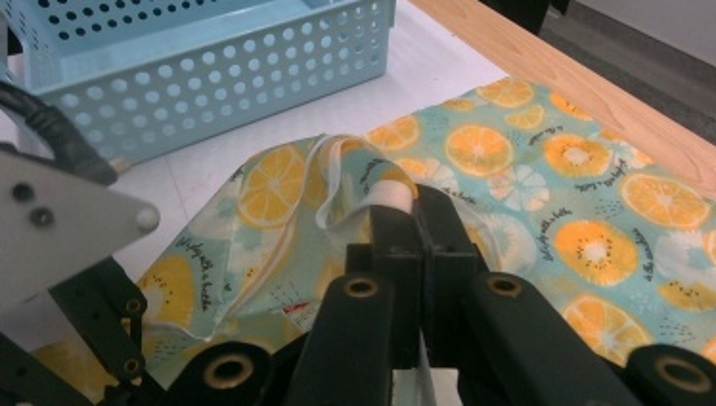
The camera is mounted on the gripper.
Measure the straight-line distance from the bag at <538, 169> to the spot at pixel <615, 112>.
5.4 in.

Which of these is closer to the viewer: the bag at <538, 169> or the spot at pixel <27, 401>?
The spot at pixel <27, 401>.

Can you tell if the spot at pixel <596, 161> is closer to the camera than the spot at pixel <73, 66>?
Yes.

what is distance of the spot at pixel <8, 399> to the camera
5.5 in.

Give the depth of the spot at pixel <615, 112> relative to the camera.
14.4 in.

